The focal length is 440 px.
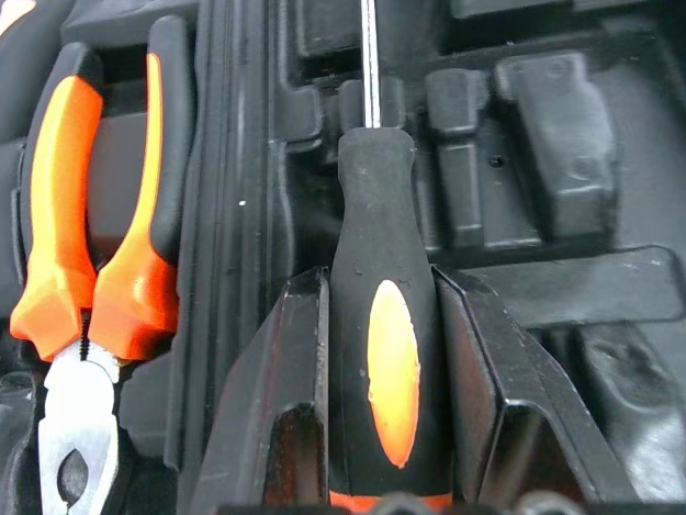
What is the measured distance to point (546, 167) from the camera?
0.323 ft

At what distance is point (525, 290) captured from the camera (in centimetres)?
10.0

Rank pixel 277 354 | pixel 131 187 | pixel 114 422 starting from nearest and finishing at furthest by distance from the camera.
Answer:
pixel 277 354 → pixel 114 422 → pixel 131 187

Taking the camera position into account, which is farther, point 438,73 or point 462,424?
point 438,73

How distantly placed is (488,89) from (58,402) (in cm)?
12.9

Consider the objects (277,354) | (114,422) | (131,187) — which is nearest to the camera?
(277,354)

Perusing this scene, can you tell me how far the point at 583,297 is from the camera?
0.097 metres

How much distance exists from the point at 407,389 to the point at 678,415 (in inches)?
2.25

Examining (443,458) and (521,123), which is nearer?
(443,458)

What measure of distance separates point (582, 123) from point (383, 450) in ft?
0.279

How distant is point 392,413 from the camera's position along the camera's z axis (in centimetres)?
7.2

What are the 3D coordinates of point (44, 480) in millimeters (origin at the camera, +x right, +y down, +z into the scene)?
(-67, 50, 96)

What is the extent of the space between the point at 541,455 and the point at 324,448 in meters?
0.029

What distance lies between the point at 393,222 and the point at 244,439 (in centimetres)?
4.8

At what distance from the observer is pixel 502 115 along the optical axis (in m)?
0.109

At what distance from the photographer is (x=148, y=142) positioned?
117 millimetres

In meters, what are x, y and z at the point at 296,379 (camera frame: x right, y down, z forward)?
(-0.006, 0.017, 0.061)

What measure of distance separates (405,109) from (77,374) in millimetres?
104

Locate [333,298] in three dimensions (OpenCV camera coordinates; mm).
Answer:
(-2, 8, 82)

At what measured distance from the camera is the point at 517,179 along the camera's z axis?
0.345 feet

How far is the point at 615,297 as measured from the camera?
96 millimetres

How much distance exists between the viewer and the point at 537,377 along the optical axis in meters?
0.061
